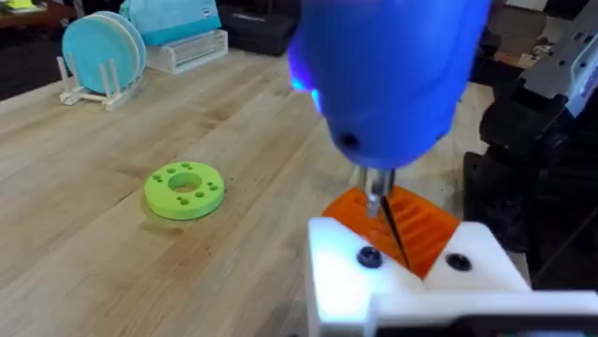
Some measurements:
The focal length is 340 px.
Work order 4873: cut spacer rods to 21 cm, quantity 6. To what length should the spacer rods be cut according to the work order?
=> 21 cm
How far is the surface at column 74, row 127 from where the picture was taken?
=> 496 mm
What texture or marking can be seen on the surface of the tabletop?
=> It has a light wood grain with visible plank lines.
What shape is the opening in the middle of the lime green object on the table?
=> Round
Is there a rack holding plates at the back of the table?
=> Yes, there is.
